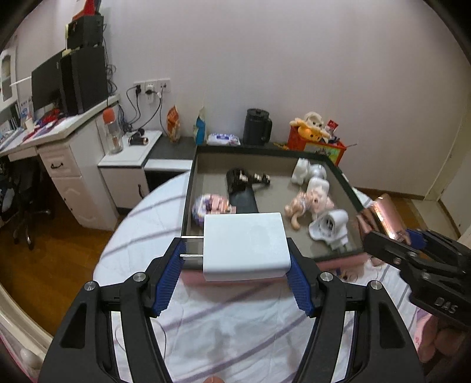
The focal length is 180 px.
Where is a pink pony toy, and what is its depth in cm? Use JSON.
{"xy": [309, 205], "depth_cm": 26.2}
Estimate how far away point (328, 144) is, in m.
0.912
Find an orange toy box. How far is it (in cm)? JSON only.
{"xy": [316, 144], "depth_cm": 91.0}
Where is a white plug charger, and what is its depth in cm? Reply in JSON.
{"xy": [246, 245], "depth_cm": 9.6}
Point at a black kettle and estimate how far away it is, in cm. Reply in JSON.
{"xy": [256, 127], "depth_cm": 95.0}
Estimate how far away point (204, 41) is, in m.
0.723
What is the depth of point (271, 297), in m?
0.193
